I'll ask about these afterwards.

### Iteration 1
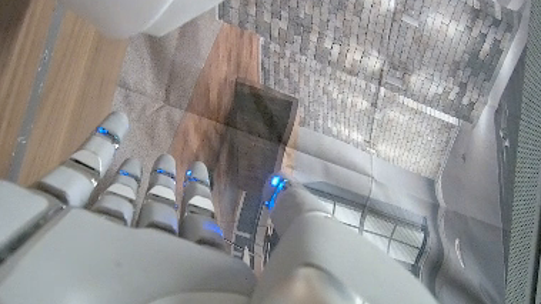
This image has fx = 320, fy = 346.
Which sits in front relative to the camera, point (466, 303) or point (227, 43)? point (227, 43)
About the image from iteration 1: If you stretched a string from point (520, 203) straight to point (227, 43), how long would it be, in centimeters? 90.6 cm
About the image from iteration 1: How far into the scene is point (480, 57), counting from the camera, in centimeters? 81.1 cm

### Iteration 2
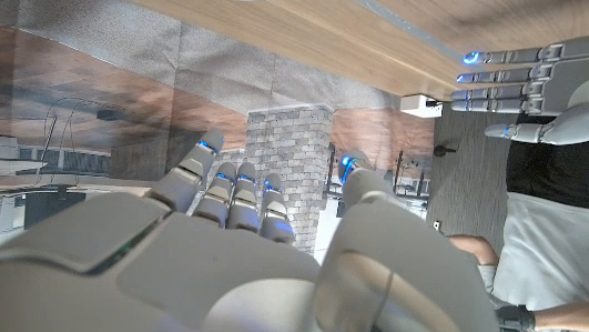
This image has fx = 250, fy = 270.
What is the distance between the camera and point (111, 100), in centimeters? 44.1 cm
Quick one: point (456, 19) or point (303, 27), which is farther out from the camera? point (303, 27)
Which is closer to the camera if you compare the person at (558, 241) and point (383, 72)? point (383, 72)
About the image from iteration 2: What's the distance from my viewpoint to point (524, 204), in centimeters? 103.8 cm
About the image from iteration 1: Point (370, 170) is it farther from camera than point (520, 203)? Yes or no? no

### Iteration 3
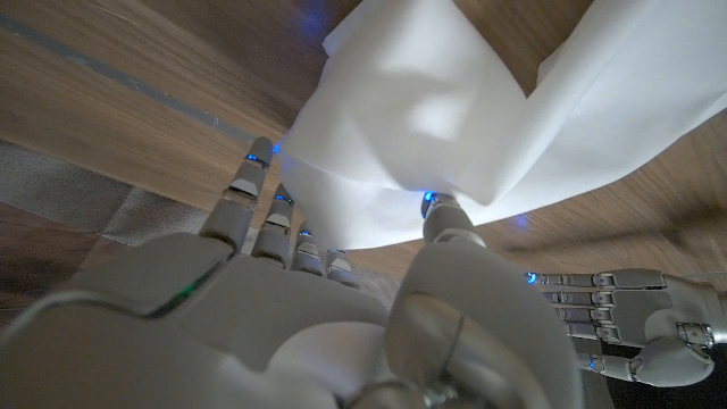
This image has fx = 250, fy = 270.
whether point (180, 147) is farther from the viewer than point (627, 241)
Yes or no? no

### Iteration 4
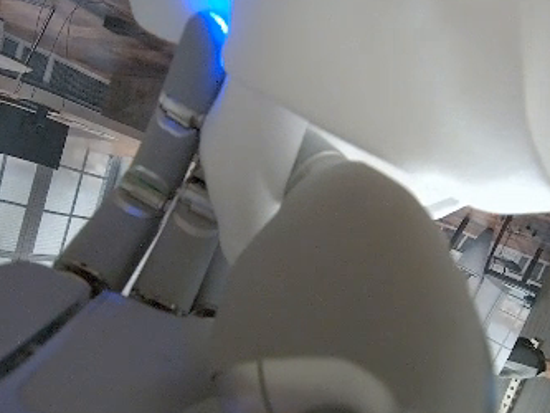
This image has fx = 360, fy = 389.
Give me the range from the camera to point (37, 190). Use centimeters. 48.3 cm
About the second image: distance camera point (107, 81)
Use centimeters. 43.2 cm
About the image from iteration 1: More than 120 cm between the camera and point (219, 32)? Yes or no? no
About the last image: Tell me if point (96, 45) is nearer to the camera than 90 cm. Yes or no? yes
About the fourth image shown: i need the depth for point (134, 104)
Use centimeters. 50.6 cm
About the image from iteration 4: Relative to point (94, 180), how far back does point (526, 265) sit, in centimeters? 39.5 cm
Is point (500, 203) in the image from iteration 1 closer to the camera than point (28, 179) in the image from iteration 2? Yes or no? no
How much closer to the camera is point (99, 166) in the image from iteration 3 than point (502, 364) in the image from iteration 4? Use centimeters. 58.3 cm
